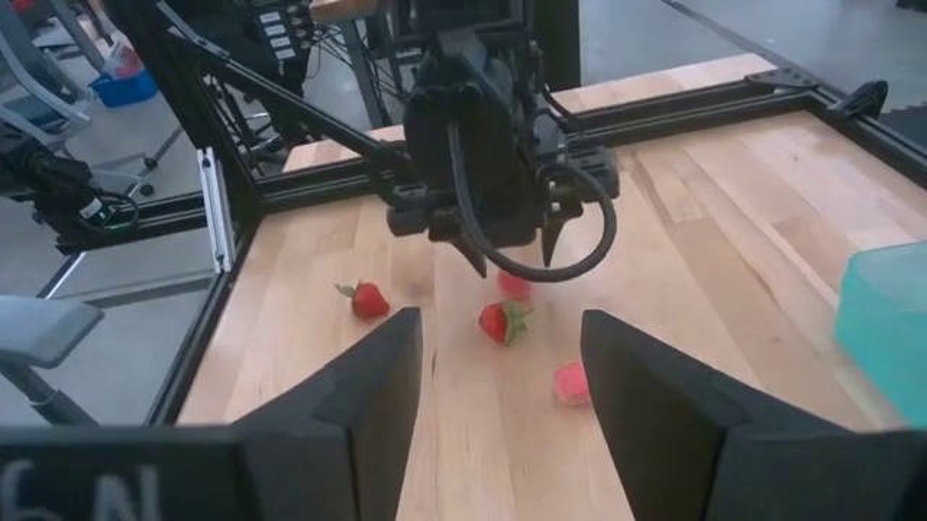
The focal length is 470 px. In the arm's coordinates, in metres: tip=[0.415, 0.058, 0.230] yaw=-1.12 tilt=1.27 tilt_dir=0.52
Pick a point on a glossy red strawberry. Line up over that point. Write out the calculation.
Glossy red strawberry: pixel (513, 290)
Where the gripper would land: below the picture
Offset right in the picture ≈ -0.010 m
Offset up in the picture ≈ 0.249 m
Picture right, in the arm's axes = (cos(yaw), sin(yaw)) = (cos(-1.12), sin(-1.12)) = (0.436, -0.900)
Picture up, in the arm's axes = (-sin(yaw), cos(yaw)) = (0.900, 0.436)
Move = offset right * picture right + offset up * picture up = -0.010 * (0.436, -0.900) + 0.249 * (0.900, 0.436) = (0.220, 0.118) m
New position = tip + move = (0.415, 0.058) + (0.220, 0.118) = (0.635, 0.176) m
Distance to move = sqrt(0.220^2 + 0.118^2) = 0.250 m
Lined up already (within 0.02 m)? 0.250 >= 0.02, so no
